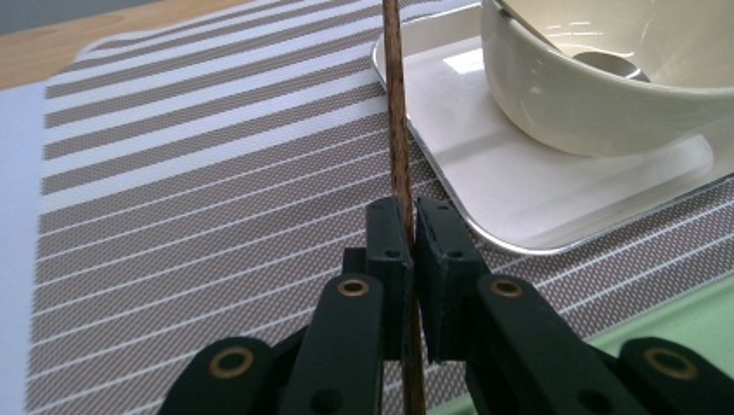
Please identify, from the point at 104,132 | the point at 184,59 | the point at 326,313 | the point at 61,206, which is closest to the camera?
the point at 326,313

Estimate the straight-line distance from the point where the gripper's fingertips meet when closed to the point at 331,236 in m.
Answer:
0.061

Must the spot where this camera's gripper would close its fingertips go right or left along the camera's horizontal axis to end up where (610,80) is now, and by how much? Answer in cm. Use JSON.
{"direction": "right", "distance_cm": 6.9}

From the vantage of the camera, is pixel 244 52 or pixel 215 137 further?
pixel 244 52

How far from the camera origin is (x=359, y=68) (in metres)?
0.223

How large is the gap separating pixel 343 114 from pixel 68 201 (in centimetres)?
14.3

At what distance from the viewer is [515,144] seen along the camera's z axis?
0.191 metres

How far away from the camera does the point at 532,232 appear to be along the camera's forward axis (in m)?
0.166

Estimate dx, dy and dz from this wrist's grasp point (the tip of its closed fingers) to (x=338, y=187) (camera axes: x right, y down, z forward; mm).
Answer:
(-24, -17, 68)

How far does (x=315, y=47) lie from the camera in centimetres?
23.4

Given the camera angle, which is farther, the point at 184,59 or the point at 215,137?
the point at 184,59

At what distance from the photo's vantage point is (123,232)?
0.172 m

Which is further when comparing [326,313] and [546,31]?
[546,31]

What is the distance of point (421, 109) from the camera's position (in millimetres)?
204

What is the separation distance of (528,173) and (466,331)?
130 mm

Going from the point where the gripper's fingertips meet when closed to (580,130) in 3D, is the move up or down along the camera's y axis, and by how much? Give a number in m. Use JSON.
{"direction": "up", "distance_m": 0.038}

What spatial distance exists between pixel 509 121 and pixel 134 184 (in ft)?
0.638

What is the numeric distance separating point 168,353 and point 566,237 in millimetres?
171

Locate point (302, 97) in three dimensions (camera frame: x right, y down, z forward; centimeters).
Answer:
(-3.7, -6.2, 21.2)

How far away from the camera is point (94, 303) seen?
0.156 meters

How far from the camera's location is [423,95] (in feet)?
0.685

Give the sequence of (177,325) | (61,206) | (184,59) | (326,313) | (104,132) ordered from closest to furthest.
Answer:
(326,313)
(177,325)
(61,206)
(104,132)
(184,59)

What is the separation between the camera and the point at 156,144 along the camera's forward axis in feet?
0.649

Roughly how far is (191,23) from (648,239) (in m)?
0.301

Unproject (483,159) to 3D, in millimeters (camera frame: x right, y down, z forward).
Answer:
(58, -24, 186)

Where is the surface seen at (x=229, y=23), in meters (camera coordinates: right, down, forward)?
(-0.093, -0.124, 0.252)

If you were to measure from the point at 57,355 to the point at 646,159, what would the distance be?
0.273m
